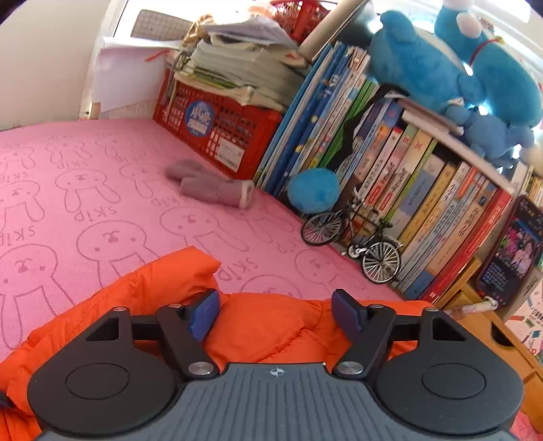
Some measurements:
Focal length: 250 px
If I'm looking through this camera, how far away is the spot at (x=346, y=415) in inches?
About 1.6 in.
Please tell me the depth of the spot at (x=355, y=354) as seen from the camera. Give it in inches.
Roughly 2.4 in from the viewpoint.
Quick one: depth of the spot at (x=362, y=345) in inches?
Approximately 2.6 in.
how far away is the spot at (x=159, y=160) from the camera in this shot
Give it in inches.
Depth: 15.1 in.
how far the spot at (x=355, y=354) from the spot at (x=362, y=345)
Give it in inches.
Approximately 0.2 in.
